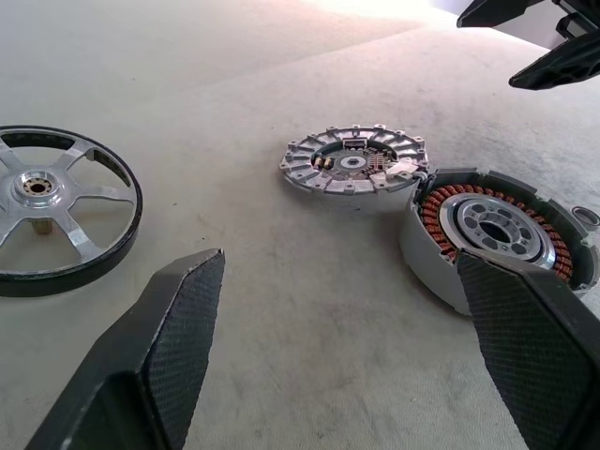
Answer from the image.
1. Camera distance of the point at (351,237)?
The camera is 20.5 centimeters from the point at (351,237).
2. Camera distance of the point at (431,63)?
The camera is 42.6 centimeters from the point at (431,63).
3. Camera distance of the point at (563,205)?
The camera is 25.5 centimeters from the point at (563,205).
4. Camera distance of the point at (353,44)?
The camera is 43.4 centimeters from the point at (353,44).
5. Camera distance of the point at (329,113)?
The camera is 30.1 centimeters from the point at (329,113).
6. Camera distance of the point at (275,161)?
The camera is 24.3 centimeters from the point at (275,161).
